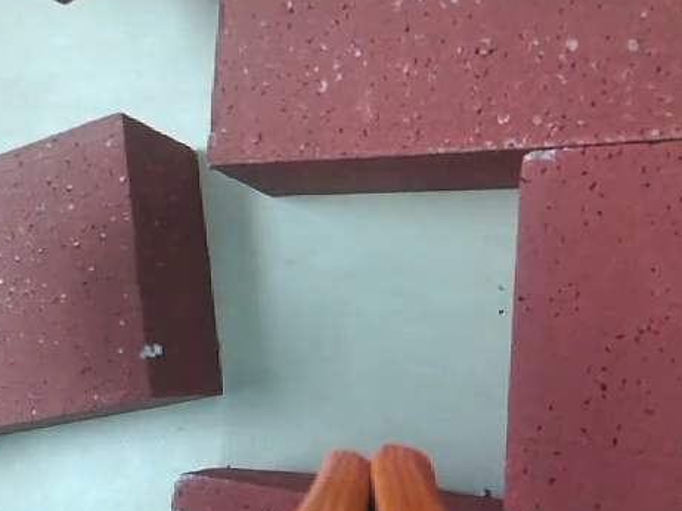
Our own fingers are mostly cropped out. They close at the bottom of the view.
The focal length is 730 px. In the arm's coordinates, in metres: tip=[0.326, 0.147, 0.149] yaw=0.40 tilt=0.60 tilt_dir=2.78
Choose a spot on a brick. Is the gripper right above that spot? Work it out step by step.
Brick: at (36, 282)
Going straight down, the gripper lands at: (531, 432)
Offset right in the image ≈ -0.195 m
Offset up in the image ≈ 0.048 m
Image right, in the arm's axes = (cos(yaw), sin(yaw)) = (cos(0.40), sin(0.40)) = (0.921, 0.389)
Image up, in the arm's axes = (-sin(yaw), cos(yaw)) = (-0.389, 0.921)
Move = offset right * image right + offset up * image up = -0.195 * (0.921, 0.389) + 0.048 * (-0.389, 0.921) = (-0.198, -0.032) m
Goal = tip + move = (0.326, 0.147) + (-0.198, -0.032) = (0.128, 0.115) m
Length of the move = sqrt((-0.198)^2 + (-0.032)^2) = 0.201 m
Lined up (within 0.02 m)? 0.201 >= 0.02, so no
